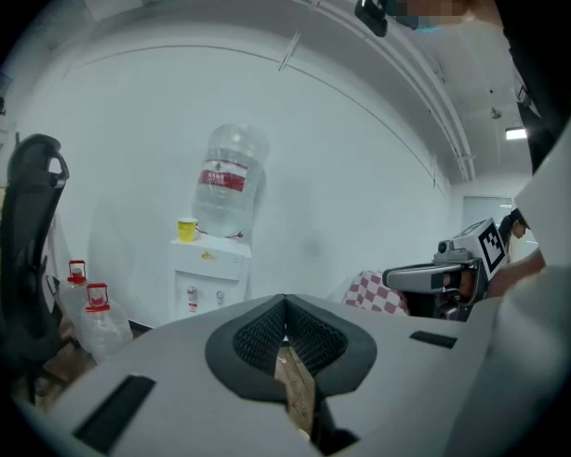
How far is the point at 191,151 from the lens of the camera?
607mm

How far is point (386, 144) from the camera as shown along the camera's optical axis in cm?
103.6

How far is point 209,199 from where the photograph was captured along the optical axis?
471mm

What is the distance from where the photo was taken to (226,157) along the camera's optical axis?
45.9 centimetres

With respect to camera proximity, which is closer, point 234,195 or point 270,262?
point 234,195

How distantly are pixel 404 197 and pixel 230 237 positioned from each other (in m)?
1.60

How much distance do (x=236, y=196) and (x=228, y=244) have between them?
0.18 m

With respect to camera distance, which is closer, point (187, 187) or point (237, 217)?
point (237, 217)

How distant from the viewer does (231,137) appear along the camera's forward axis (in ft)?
1.52

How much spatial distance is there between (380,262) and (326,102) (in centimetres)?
139.8

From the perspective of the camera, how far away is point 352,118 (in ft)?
2.94

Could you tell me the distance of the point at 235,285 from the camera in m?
0.49

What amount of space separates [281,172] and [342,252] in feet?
2.27

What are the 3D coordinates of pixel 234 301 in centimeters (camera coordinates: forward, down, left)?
(50.6, 29.2, 20.2)

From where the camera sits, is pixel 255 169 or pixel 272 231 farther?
pixel 272 231

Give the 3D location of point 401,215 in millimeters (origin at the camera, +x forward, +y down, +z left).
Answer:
(1172, -128, -1155)

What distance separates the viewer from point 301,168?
0.81 meters
